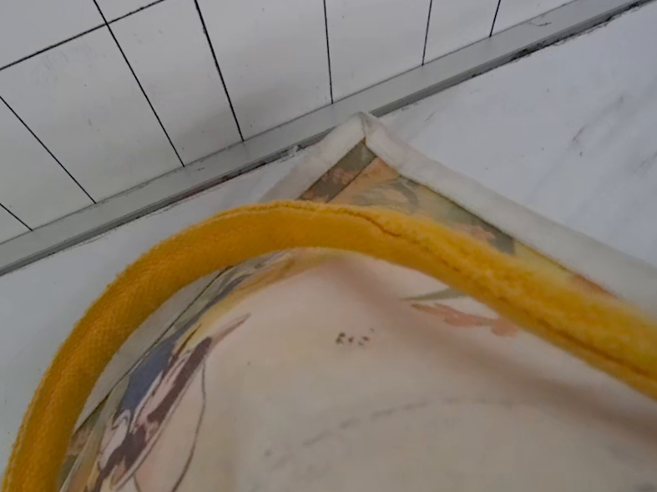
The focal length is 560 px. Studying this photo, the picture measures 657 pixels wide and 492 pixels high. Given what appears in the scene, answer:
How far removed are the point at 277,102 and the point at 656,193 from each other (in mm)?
253

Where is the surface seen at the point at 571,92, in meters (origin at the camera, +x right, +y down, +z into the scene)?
(0.164, -0.100, 0.422)

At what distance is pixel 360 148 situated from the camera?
16.37 inches

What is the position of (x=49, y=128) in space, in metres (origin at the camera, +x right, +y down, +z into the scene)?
(-0.184, -0.073, 0.348)

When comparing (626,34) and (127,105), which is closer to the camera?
(127,105)

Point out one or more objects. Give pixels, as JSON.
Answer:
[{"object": "tote bag", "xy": [371, 446]}]

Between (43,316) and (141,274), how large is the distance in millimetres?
267

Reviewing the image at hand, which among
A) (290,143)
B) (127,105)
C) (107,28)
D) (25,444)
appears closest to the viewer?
(25,444)

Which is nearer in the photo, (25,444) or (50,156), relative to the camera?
(25,444)

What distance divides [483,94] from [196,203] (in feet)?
0.716

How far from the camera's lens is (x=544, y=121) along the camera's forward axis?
0.415 metres

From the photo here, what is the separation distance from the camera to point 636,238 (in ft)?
1.253

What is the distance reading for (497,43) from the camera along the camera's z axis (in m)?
0.458

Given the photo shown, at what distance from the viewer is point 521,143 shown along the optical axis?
409 millimetres

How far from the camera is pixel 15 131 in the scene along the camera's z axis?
0.340 meters

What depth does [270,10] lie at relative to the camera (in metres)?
0.349

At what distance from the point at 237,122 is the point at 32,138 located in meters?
0.146

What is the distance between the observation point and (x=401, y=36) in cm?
42.0
